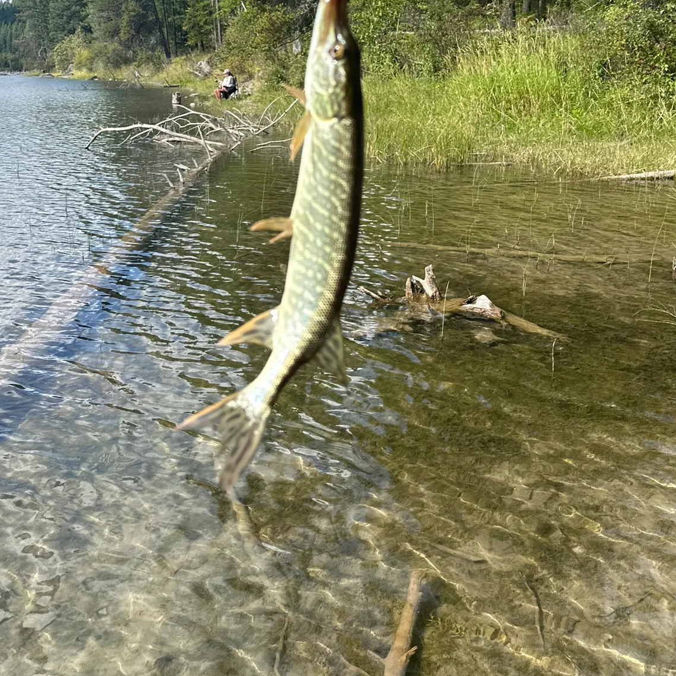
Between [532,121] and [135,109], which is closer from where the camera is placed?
[532,121]

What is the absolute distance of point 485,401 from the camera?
6244 millimetres

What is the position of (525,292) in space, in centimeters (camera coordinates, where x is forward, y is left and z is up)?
(897, -236, 57)

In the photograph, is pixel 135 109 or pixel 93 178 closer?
pixel 93 178

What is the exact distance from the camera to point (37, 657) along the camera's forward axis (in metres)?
3.73

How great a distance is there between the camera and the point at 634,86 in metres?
18.1

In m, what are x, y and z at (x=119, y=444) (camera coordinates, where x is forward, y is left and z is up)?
(5.67, 1.72, -0.84)

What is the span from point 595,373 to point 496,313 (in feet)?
4.85

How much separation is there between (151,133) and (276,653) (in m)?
25.5

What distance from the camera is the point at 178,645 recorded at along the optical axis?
3776 mm

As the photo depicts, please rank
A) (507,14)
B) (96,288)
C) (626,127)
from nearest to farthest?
(96,288)
(626,127)
(507,14)

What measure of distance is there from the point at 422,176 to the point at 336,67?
16.0m

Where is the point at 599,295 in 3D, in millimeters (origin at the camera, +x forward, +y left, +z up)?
(8863, -3267, 529)

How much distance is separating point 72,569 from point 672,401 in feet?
16.1

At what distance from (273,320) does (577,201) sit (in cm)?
1318

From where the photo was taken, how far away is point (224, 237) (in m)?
12.2

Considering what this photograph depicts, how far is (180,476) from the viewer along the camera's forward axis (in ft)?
17.2

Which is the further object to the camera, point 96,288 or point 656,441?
point 96,288

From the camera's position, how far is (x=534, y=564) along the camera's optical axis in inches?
169

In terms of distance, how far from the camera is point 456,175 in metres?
17.1

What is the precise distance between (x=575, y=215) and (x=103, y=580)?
10836mm

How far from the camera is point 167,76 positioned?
2802 inches

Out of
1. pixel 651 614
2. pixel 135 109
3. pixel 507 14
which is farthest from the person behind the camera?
pixel 135 109
